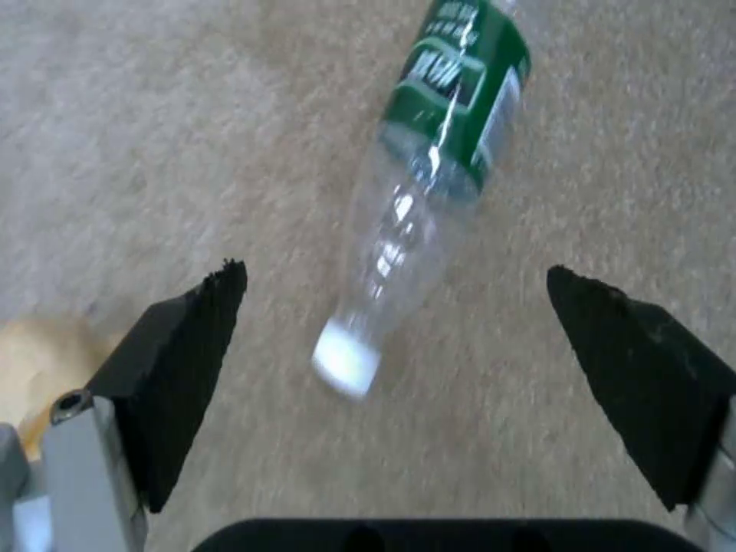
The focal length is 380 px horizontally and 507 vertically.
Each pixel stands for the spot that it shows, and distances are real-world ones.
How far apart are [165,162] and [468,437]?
0.789 feet

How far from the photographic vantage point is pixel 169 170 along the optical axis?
25.9 centimetres

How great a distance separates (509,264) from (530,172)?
0.044m

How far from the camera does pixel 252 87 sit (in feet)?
0.847

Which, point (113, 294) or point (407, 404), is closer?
point (407, 404)

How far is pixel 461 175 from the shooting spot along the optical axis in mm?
176

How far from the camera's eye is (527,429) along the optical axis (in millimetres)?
204

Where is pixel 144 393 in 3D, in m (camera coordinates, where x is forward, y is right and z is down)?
(0.073, -0.044, 0.017)

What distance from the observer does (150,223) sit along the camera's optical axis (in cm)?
25.6

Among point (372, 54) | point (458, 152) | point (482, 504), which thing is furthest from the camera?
point (372, 54)

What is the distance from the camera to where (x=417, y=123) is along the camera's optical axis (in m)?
0.175

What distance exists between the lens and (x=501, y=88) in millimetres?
173

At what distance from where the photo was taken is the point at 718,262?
20.0 cm

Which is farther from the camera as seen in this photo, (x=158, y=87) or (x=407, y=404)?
(x=158, y=87)

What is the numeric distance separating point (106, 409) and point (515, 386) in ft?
0.631

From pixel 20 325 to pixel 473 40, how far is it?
0.809 feet

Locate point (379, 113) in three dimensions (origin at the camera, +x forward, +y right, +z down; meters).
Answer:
(0.242, 0.007, -0.080)

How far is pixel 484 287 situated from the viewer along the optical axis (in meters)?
0.217

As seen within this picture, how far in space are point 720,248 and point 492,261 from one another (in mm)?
119

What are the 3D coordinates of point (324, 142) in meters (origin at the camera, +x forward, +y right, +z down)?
(0.245, -0.029, -0.067)

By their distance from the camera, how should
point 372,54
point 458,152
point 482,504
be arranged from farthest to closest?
1. point 372,54
2. point 482,504
3. point 458,152

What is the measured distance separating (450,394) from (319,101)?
16.3 centimetres

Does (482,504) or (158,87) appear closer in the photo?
(482,504)
